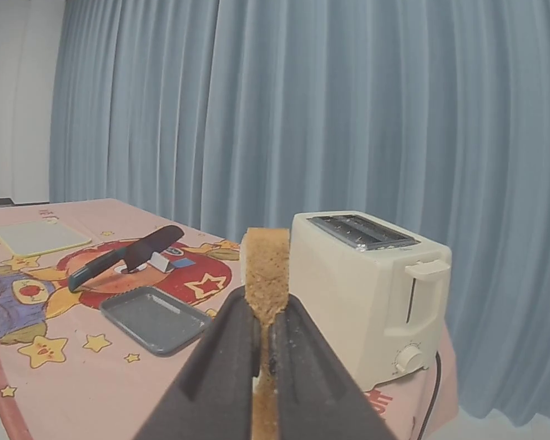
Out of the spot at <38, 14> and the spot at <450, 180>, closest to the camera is the spot at <450, 180>.
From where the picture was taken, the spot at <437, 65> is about 79.8 centimetres away.
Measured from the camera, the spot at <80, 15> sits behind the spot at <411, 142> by 138.5 centimetres.
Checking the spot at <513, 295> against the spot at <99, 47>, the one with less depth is the spot at <513, 295>.
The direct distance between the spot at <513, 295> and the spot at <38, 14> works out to 506.9 centimetres.
